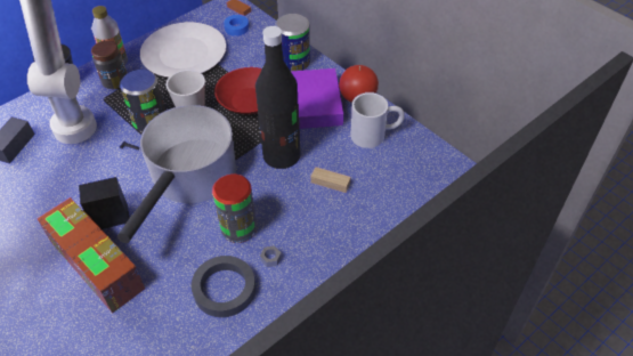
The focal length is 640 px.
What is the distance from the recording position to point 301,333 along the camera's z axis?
0.662 meters

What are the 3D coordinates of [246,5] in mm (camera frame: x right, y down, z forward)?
(-172, -426, 1581)

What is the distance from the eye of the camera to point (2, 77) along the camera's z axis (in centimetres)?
155.8

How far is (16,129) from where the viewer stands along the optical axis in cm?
127.8

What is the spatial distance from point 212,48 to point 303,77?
0.252 metres

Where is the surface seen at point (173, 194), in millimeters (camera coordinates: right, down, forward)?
(-267, 31, 1186)

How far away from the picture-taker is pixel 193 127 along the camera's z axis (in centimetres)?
127.6

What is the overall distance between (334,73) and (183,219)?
0.464 meters

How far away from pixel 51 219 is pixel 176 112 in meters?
0.309

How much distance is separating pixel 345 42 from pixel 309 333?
3.630 ft

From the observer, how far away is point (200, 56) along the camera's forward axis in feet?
4.824

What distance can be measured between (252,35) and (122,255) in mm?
692

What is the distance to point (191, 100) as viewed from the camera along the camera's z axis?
129.1 centimetres

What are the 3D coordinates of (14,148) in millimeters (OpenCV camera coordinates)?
(-610, -59, 1274)

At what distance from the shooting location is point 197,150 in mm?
1284

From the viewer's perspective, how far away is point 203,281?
1086 millimetres

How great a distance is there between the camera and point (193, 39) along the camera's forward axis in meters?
1.511
